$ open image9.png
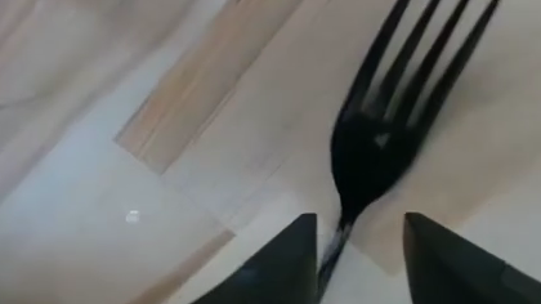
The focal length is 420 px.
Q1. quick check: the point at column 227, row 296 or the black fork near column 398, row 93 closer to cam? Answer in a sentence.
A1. Of the two, the point at column 227, row 296 and the black fork near column 398, row 93, the one nearest the camera is the point at column 227, row 296.

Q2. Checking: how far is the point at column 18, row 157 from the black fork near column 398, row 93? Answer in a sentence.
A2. The Euclidean distance from the point at column 18, row 157 to the black fork near column 398, row 93 measures 11.0 centimeters.

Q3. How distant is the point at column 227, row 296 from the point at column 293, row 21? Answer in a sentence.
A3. The point at column 227, row 296 lies at a distance from the point at column 293, row 21 of about 6.8 centimeters.

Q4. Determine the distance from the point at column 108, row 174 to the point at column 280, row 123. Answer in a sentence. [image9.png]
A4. The vector from the point at column 108, row 174 to the point at column 280, row 123 has a length of 5.4 centimeters.

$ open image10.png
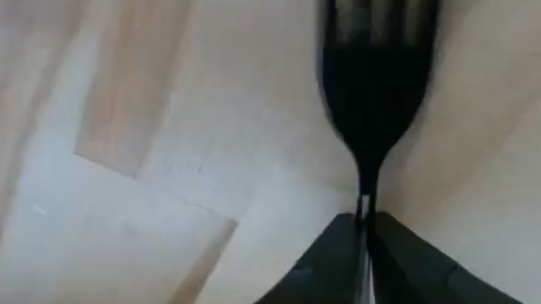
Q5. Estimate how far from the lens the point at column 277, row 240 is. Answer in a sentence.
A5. From the viewpoint of this photo, the point at column 277, row 240 is 11.4 centimeters away.

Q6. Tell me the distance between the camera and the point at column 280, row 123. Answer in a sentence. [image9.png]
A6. The estimated depth of the point at column 280, row 123 from the camera is 11.4 centimeters.

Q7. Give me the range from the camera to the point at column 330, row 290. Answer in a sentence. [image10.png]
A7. The camera sees the point at column 330, row 290 at a depth of 6.3 centimeters.

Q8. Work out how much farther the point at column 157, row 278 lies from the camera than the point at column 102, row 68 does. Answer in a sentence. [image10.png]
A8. From the viewpoint, the point at column 157, row 278 is farther than the point at column 102, row 68 by approximately 3.4 centimeters.

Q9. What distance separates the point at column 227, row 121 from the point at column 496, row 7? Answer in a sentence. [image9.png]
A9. distance from the point at column 227, row 121 to the point at column 496, row 7 is roughly 7.4 centimeters

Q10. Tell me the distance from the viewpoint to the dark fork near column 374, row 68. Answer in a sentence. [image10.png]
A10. The dark fork near column 374, row 68 sits 8.4 centimeters from the camera.

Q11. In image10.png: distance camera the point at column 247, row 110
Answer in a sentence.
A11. The point at column 247, row 110 is at a depth of 9.5 centimeters.

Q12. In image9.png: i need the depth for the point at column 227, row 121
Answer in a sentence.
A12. The point at column 227, row 121 has a depth from the camera of 11.7 centimeters.

